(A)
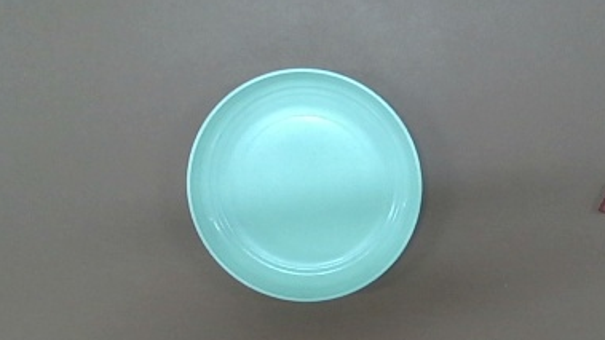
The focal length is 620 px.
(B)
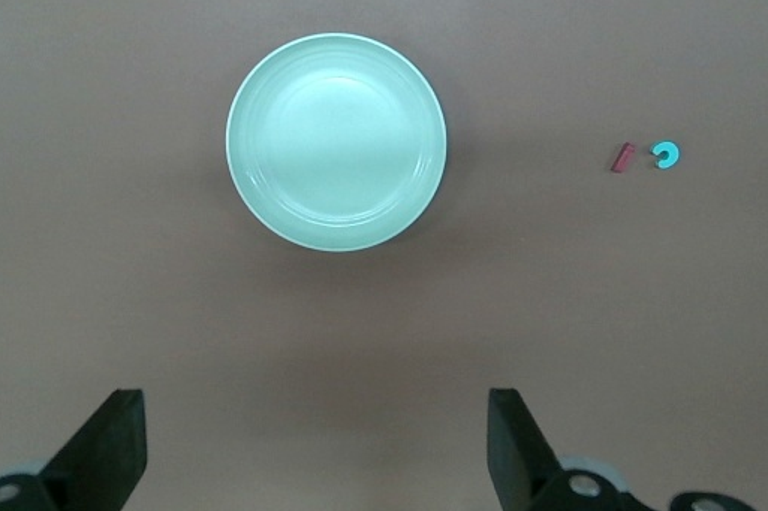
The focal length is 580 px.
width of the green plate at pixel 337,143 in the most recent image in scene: 198 mm
